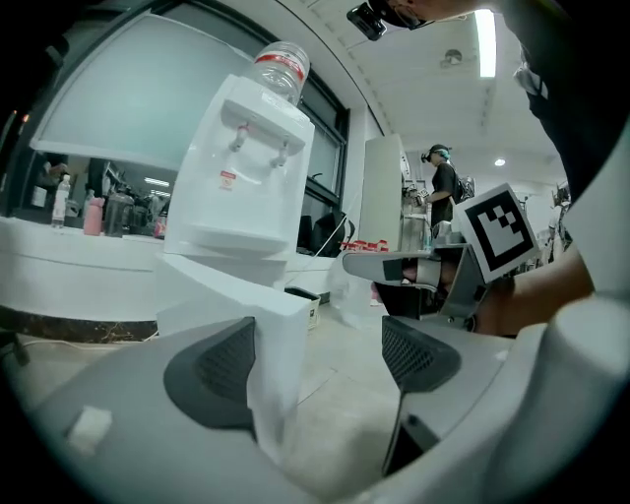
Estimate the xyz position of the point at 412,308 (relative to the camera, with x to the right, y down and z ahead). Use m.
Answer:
(0.113, 0.070, 0.150)

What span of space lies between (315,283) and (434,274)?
0.986 m

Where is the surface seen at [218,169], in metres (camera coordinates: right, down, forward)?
(-0.210, -0.170, 0.260)

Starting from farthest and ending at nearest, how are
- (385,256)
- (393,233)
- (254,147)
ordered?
(393,233) → (254,147) → (385,256)

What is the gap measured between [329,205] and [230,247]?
5.169 ft

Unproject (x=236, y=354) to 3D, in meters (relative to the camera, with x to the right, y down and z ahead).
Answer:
(-0.041, 0.054, 0.061)

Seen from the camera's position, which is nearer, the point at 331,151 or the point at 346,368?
the point at 346,368

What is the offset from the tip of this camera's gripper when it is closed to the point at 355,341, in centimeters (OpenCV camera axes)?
(18.8, 40.7, 55.0)

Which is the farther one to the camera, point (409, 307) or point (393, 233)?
point (393, 233)

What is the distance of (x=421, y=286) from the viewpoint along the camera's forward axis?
0.379 ft

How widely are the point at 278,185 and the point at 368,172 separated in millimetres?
1486

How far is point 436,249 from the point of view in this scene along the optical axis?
0.102 meters

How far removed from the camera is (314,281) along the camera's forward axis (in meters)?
1.045

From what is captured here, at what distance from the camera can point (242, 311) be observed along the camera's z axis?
90 millimetres

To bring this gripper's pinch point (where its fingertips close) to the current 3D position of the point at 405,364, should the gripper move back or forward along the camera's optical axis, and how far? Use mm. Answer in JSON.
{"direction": "back", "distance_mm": 53}

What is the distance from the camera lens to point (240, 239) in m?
0.272

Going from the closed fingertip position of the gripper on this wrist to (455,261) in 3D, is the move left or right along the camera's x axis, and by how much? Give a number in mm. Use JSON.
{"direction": "right", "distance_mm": 108}

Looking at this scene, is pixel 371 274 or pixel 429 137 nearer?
pixel 371 274

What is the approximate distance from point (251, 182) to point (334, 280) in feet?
3.080

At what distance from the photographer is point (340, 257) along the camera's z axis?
112.2cm

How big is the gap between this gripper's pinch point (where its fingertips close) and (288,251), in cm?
28.3

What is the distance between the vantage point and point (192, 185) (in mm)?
218

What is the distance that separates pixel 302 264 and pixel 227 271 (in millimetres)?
638

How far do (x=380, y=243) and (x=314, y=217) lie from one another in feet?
3.132

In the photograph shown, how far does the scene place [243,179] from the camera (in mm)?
305

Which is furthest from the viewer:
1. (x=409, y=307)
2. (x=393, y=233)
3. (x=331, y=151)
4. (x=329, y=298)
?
(x=331, y=151)

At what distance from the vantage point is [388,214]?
1.354 metres
